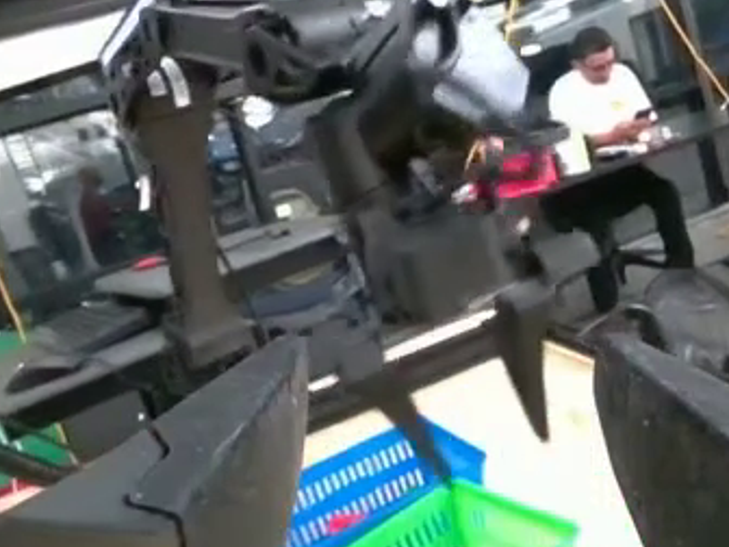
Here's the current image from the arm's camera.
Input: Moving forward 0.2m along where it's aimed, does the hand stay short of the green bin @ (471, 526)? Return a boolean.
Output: true
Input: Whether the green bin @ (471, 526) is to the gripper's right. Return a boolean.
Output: true
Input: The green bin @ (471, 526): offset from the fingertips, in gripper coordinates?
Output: 0.036m to the right, 0.259m down, 0.247m forward
